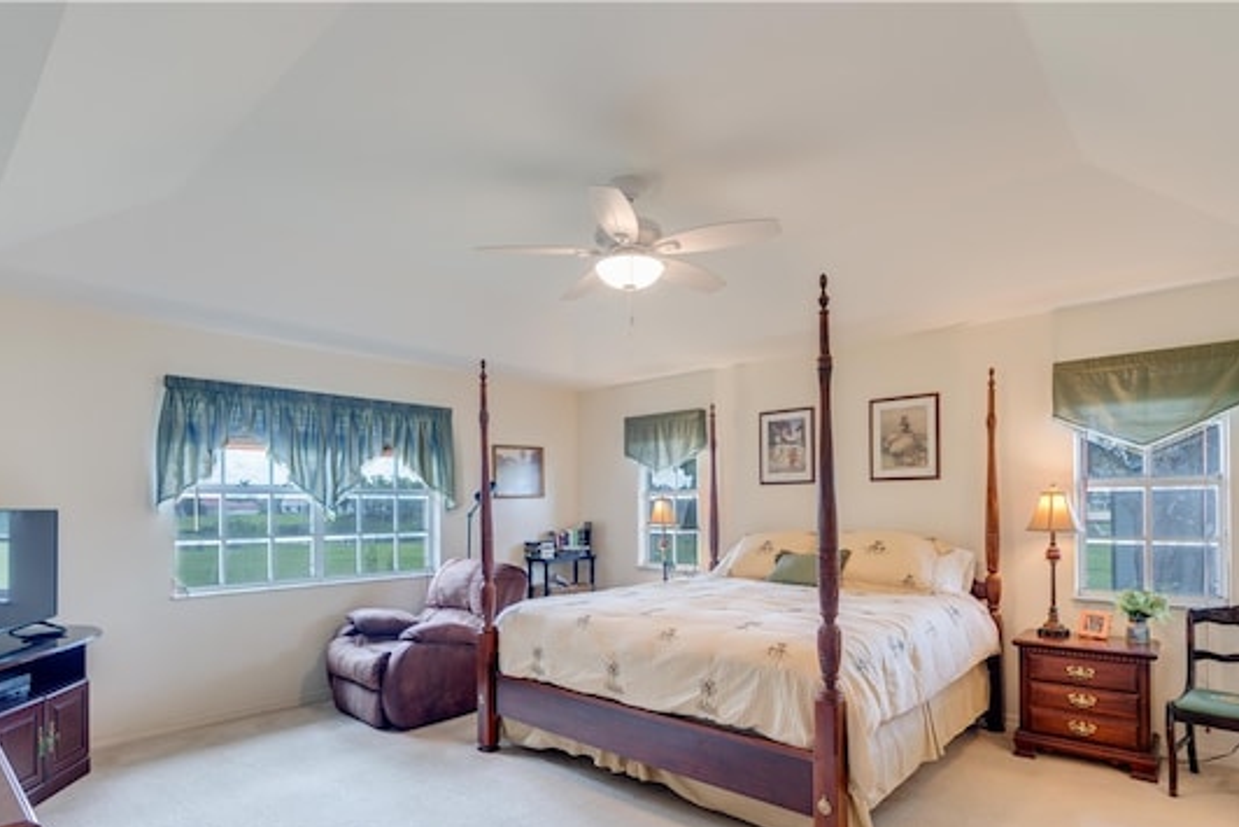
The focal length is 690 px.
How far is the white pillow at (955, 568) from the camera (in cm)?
403.1
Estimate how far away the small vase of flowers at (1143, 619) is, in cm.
343.2
